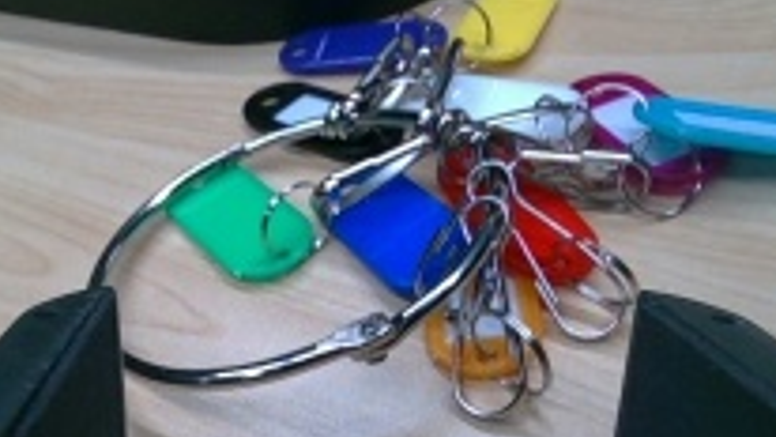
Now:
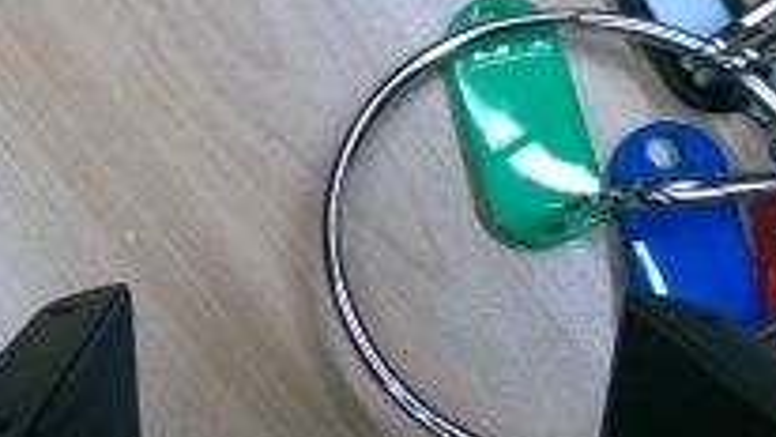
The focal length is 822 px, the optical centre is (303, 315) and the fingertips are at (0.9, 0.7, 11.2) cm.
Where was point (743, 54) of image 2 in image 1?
[357, 104]
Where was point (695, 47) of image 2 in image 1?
[323, 121]
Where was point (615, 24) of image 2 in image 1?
[268, 140]
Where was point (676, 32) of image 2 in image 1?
[307, 122]
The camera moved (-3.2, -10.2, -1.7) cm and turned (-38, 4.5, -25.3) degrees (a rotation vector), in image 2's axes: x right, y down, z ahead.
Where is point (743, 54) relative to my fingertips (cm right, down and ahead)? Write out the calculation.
In image 1: (357, 104)
Lens distortion: small
With the camera's turn undone = (357, 104) rotated by (38, -4.5, 25.3) degrees = (599, -648)
Shift in y = -648 - 54 = -702 px
Pixels from centre = -648 - 315 = -963 px
Depth = (focal length * move down - pixels from centre * move ahead) / shift = (822 * (-10.2) - (-963) * (-1.7)) / (-702) = (-8384.4 - 1637.1) / (-702) = -10021.5 / (-702) = 14.3 cm
Right of the camera = (x - centre x) * depth / focal length = (743 - 303) * 14.3 / 822 = 7.7 cm
Down from the camera = (y - centre y) * depth / focal length = (54 - 315) * 14.3 / 822 = -4.5 cm
Offset = (right, down, depth) - fingertips = (7.7, -4.5, 14.3) - (0.9, 0.7, 11.2) = (6.8, -5.2, 3.1) cm
Between the fingers? no
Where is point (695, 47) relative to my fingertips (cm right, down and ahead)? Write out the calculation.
In image 1: (323, 121)
Lens distortion: small
With the camera's turn undone = (323, 121) rotated by (38, -4.5, 25.3) degrees = (540, -644)
Shift in y = -644 - 47 = -691 px
Pixels from centre = -644 - 315 = -959 px
Depth = (focal length * move down - pixels from centre * move ahead) / shift = (822 * (-10.2) - (-959) * (-1.7)) / (-691) = (-8384.4 - 1630.3) / (-691) = -10014.7 / (-691) = 14.5 cm
Right of the camera = (x - centre x) * depth / focal length = (695 - 303) * 14.5 / 822 = 6.9 cm
Down from the camera = (y - centre y) * depth / focal length = (47 - 315) * 14.5 / 822 = -4.7 cm
Offset = (right, down, depth) - fingertips = (6.9, -4.7, 14.5) - (0.9, 0.7, 11.2) = (6.0, -5.4, 3.3) cm
Between the fingers? no
